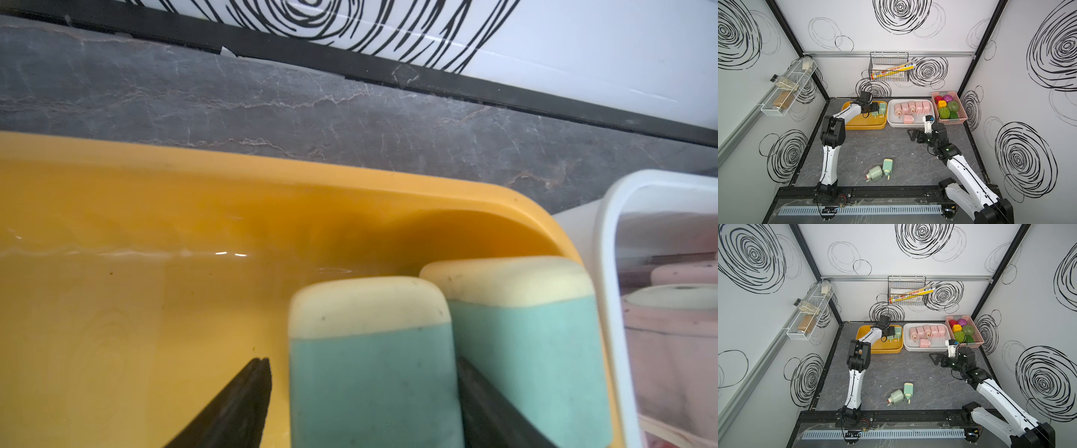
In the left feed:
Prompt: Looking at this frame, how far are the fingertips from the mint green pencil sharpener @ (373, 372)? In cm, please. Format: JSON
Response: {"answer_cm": 2.7}

